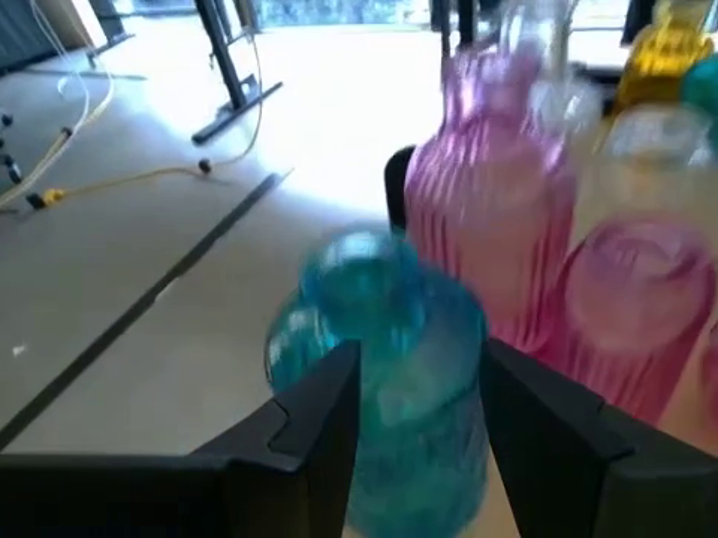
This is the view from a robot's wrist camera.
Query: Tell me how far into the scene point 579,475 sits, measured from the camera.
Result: That's 0.062 m.
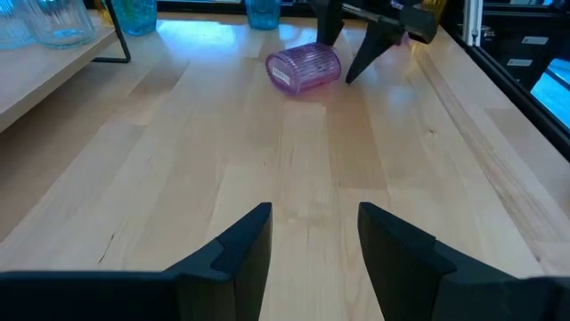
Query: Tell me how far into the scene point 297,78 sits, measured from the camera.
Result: That's 0.331 m.
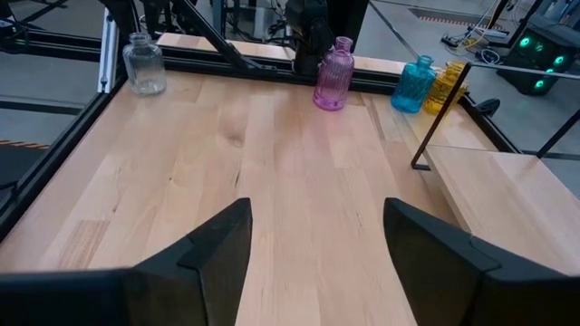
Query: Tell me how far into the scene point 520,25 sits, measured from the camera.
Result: That's 3.071 m.
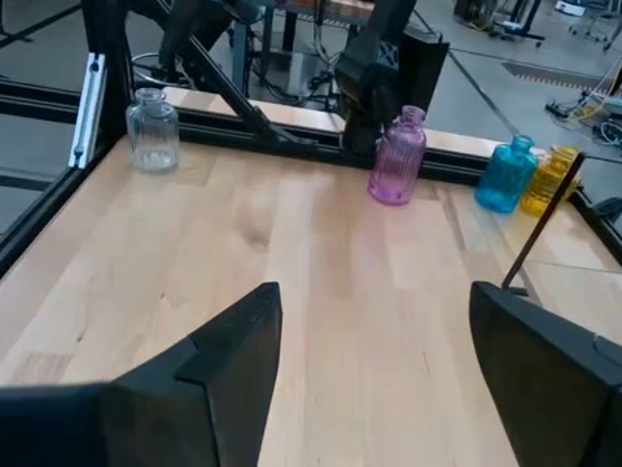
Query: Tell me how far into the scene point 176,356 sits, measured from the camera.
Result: That's 0.068 m.
